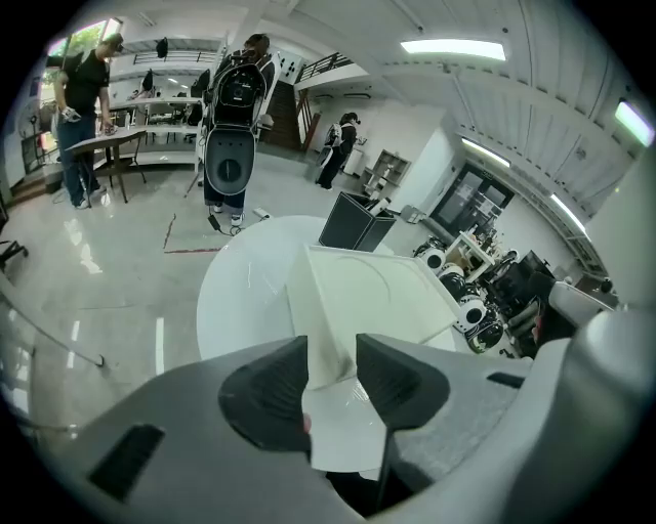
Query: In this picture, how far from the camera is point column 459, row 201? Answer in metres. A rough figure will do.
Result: Roughly 4.15m.
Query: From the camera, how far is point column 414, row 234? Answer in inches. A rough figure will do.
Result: Roughly 132in.
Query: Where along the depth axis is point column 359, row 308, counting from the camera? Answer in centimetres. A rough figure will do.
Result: Roughly 15cm.
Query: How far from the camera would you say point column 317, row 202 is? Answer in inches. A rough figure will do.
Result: Roughly 90in.
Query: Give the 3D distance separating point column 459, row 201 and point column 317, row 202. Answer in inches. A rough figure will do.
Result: Roughly 201in.
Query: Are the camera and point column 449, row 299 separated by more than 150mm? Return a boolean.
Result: True
